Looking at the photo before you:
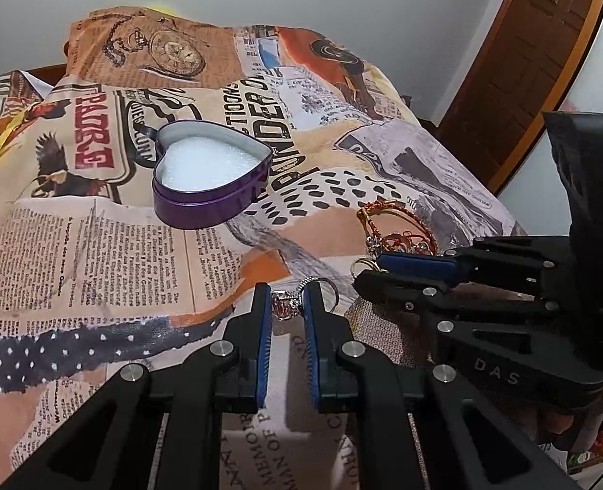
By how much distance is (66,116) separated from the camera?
0.205 meters

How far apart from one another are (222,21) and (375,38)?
895 mm

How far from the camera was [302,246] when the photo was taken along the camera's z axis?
17.8cm

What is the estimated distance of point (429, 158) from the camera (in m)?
0.395

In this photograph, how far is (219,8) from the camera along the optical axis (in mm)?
996

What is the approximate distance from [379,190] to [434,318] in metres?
0.140

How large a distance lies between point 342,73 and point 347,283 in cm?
63.3

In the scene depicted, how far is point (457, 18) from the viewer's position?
1.334m

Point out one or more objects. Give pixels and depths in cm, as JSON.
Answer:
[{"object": "heart tin", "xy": [212, 175], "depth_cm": 21.3}]

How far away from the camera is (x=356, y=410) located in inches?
2.78

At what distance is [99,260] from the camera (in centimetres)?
15.4

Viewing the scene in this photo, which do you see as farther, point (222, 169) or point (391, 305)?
point (222, 169)

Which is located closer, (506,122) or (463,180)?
(463,180)

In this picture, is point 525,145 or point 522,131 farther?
point 522,131

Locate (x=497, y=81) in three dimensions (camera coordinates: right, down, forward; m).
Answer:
(1.357, -1.062, 1.444)

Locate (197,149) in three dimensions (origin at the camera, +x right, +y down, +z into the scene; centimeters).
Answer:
(-8.8, -8.0, 22.9)

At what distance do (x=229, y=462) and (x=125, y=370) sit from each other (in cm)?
6.8

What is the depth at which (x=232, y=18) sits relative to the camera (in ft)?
3.491
